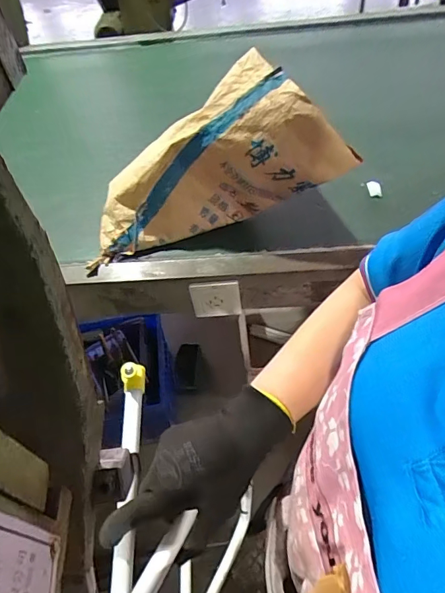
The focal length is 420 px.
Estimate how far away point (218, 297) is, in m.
0.772
